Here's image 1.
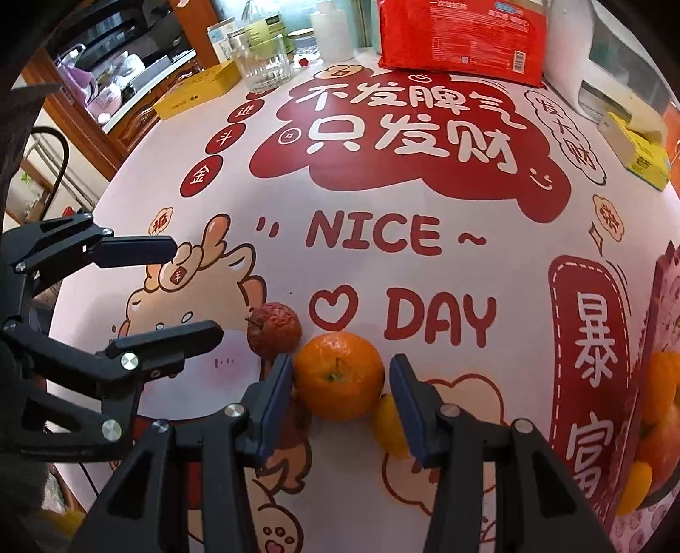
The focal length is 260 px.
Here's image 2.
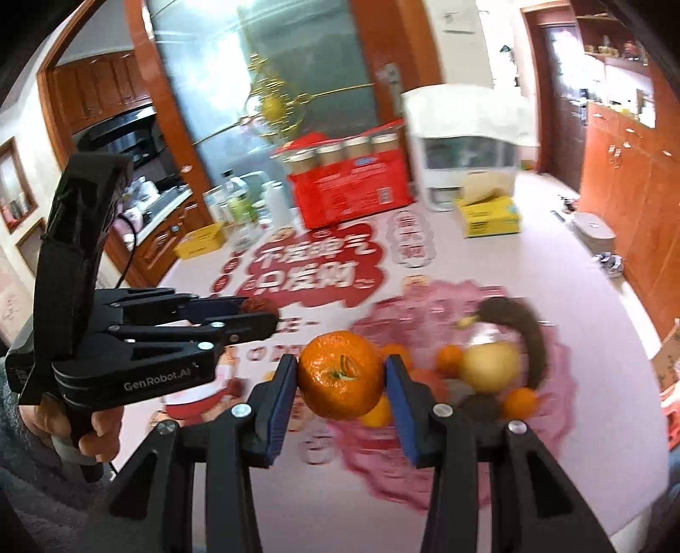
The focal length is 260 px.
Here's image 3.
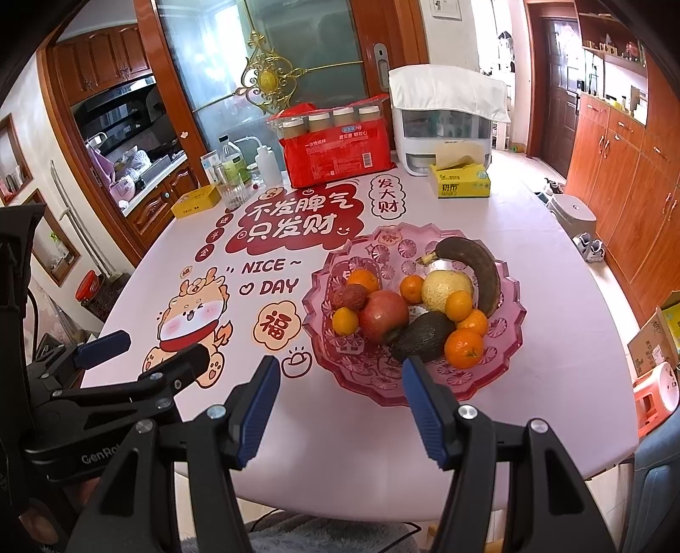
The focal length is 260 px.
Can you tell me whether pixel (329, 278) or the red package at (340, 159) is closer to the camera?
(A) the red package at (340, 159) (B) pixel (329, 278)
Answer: B
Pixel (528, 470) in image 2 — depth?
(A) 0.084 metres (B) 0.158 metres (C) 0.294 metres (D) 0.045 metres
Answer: D
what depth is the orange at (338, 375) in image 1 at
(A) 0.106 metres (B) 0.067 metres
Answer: A
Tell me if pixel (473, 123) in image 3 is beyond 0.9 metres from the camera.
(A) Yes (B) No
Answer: B
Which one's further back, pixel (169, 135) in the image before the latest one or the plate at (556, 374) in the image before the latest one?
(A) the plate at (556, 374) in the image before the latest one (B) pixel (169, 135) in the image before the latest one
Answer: B
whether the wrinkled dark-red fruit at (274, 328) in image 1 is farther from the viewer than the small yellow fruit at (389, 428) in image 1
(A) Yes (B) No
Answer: A
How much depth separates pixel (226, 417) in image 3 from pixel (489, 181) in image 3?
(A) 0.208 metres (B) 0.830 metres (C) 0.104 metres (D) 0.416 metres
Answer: D
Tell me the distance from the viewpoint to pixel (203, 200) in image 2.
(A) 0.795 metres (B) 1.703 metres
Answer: A
